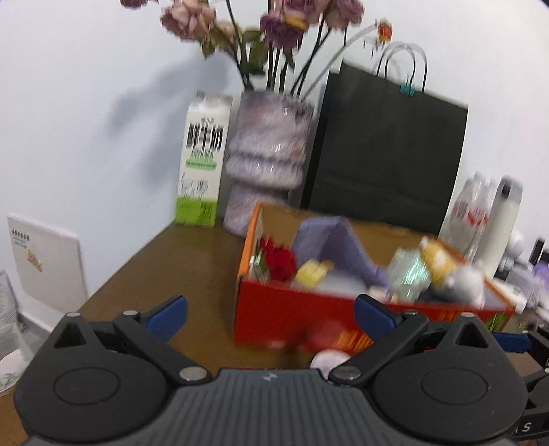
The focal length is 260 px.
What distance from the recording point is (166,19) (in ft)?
0.783

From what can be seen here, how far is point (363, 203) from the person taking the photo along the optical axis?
1.387 feet

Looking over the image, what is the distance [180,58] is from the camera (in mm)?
459

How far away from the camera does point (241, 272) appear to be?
19.3cm

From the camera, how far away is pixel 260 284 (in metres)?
0.185

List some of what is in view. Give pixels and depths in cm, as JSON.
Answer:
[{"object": "purple cloth", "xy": [330, 239], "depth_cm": 27.9}, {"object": "yellow block", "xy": [314, 273], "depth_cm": 24.4}]

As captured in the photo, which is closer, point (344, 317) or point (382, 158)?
point (344, 317)

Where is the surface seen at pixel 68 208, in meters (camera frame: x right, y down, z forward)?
(-0.577, -0.046, 0.570)

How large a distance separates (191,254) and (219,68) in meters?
0.381

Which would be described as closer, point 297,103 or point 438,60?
point 297,103

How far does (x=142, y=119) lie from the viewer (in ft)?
1.638

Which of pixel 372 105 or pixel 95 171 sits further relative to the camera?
pixel 95 171

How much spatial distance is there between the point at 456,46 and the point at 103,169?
0.904m

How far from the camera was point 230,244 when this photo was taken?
0.410 m

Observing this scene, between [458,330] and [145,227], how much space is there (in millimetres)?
630

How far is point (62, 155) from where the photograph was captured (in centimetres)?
52.3

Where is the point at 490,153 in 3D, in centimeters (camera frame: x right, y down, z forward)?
(54.5, -18.1, 47.9)

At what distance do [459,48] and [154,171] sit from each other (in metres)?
0.781
